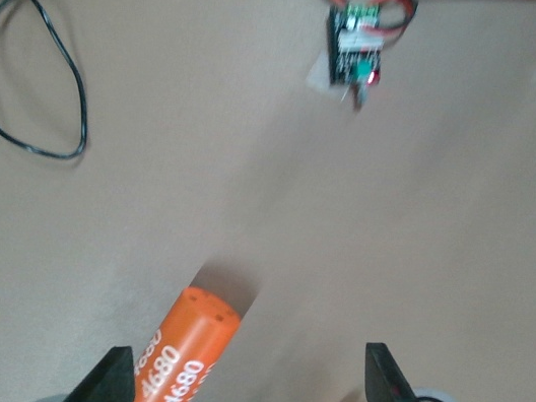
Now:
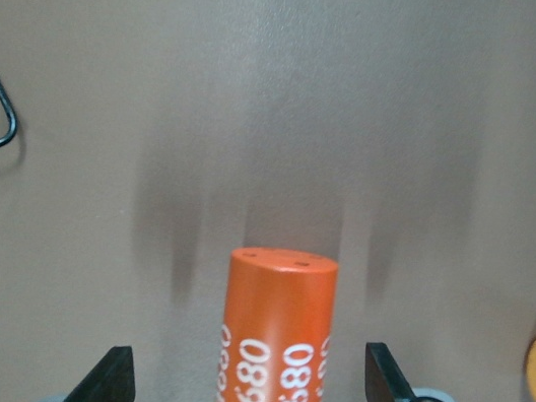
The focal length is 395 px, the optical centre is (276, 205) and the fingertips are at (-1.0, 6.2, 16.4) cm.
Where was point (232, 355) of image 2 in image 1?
[156, 350]
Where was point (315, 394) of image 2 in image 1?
[192, 391]
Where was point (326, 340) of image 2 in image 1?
[213, 364]
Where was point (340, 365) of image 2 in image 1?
[214, 379]
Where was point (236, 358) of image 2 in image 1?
[157, 353]
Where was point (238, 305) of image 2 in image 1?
[172, 322]
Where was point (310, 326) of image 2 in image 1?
[207, 353]
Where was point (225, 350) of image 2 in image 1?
[153, 345]
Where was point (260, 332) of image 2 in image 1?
[178, 345]
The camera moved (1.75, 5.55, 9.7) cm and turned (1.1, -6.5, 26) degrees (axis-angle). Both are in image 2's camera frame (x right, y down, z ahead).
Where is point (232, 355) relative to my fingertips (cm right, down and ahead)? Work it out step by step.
Same point in image 1: (156, 350)
Lens distortion: small
Without the rotation = (156, 350) rotated by (-1.1, 6.5, -26) degrees = (277, 384)
Parallax in x = 277 - 232 = 45 px
Pixels from centre = 277 - 276 = 1 px
Depth = (focal length × move right - pixels from centre × move ahead) / parallax = (395 × 1.75 - 1 × 9.7) / 45 = (691.25 - 9.7) / 45 = 681.55 / 45 = 15.1 cm
Right of the camera = (x - centre x) × depth / focal length = (232 - 276) × 15.1 / 395 = -1.7 cm
Down from the camera = (y - centre y) × depth / focal length = (355 - 205) × 15.1 / 395 = 5.7 cm
From the fingertips = (right, down, depth) - fingertips = (-1.7, 5.7, 15.1) - (-1.0, 6.2, 16.4) = (-0.7, -0.5, -1.3) cm
Between the fingers? yes
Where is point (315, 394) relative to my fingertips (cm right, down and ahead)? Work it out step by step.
Same point in image 1: (192, 391)
Lens distortion: small, but the point shifts too little to triangulate reliably
Estimated depth ≈ 15.4 cm
Right of the camera = (x - centre x) × depth / focal length = (315 - 276) × 15.4 / 395 = 1.5 cm
Down from the camera = (y - centre y) × depth / focal length = (394 - 205) × 15.4 / 395 = 7.4 cm
From the fingertips = (right, down, depth) - fingertips = (1.5, 7.4, 15.4) - (-1.0, 6.2, 16.4) = (2.5, 1.2, -1.0) cm
Between the fingers? maybe
